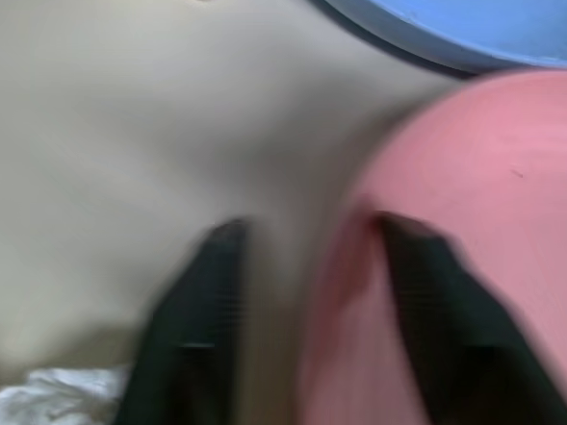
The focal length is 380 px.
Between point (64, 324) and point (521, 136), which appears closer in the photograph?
point (64, 324)

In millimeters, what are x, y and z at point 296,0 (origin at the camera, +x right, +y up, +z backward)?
(5, 80, -142)

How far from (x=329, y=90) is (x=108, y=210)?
0.267 ft

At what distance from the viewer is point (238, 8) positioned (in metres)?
0.135

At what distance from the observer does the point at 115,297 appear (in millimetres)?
97

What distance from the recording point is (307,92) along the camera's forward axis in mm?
130

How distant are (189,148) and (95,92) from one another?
0.034 metres

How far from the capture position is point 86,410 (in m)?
0.084

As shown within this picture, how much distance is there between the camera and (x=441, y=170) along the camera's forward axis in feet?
0.386

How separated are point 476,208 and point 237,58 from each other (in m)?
0.092

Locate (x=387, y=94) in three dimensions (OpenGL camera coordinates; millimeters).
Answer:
(36, 41, -134)

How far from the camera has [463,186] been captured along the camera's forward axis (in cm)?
11.9

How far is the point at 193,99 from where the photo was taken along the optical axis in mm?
121

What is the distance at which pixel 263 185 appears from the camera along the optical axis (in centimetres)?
11.5

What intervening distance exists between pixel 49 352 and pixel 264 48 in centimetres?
11.2

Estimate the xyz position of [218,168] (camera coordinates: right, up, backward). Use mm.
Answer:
(-20, 13, -114)

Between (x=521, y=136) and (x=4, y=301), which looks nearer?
(x=4, y=301)

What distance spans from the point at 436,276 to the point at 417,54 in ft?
0.298

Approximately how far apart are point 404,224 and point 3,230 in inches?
4.01

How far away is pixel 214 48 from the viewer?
0.128m

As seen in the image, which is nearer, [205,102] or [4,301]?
[4,301]
